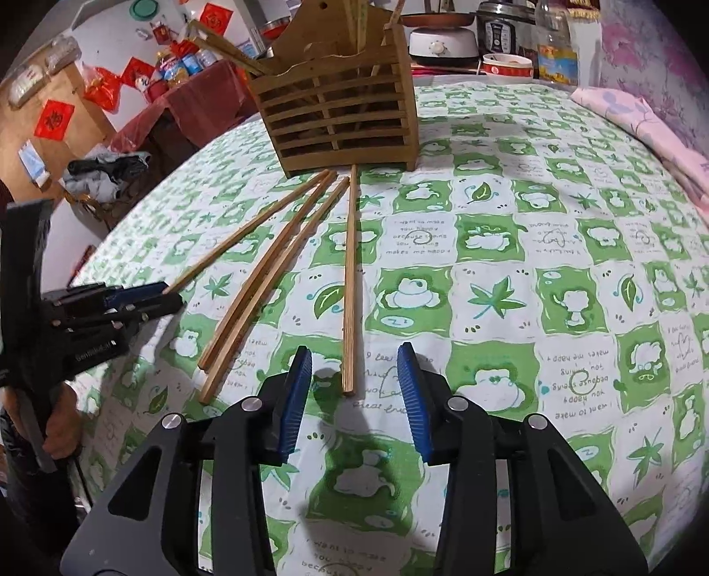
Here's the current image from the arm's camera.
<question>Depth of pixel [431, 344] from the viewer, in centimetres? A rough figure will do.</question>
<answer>13cm</answer>
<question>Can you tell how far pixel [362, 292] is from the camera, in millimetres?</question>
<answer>156mm</answer>
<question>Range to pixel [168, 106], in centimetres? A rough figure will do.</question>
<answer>109cm</answer>
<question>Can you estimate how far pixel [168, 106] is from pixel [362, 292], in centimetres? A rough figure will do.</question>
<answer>183cm</answer>
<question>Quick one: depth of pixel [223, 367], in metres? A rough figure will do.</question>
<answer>0.14m</answer>
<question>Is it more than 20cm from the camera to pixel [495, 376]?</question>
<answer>No</answer>
